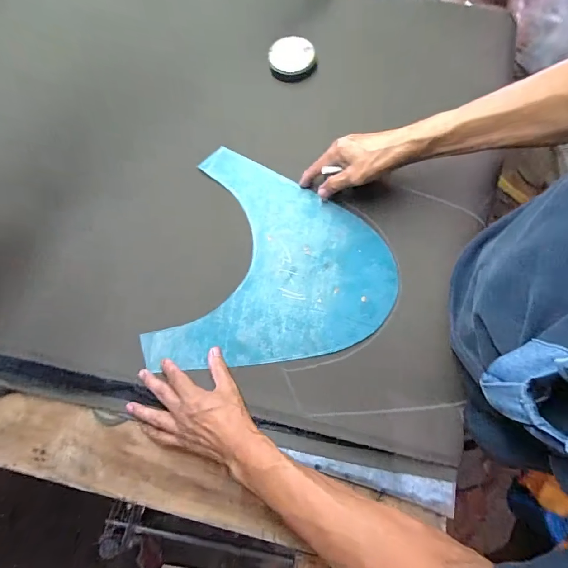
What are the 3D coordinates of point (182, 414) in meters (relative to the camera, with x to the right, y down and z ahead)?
(-0.117, 0.151, 0.408)

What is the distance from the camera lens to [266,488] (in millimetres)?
355

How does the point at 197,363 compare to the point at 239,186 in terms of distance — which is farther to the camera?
the point at 239,186

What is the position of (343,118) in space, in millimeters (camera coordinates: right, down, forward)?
(136, -382, 815)

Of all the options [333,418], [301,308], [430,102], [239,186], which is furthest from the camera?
[430,102]

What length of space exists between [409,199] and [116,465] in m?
0.522

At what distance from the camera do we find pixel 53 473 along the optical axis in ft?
1.443

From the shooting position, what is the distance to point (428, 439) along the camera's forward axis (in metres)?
0.416

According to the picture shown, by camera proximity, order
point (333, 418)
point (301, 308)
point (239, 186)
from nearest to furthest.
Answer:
point (333, 418) → point (301, 308) → point (239, 186)

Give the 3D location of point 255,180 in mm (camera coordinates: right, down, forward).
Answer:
(-43, -158, 538)

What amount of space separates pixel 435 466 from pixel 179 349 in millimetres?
345

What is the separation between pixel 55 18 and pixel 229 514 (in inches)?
34.01

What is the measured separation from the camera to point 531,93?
36.7 centimetres

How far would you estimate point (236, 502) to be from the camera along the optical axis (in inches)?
16.67

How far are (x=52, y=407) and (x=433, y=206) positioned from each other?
58.5 cm

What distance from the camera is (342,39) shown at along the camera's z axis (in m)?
0.653

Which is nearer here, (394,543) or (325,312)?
(394,543)

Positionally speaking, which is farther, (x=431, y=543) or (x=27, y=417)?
(x=27, y=417)

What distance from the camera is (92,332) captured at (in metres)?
0.480

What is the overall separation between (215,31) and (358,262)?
0.529 meters

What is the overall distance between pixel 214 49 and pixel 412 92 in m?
0.415

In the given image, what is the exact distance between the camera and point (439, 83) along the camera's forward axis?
73.5 cm

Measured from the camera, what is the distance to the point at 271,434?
0.434m
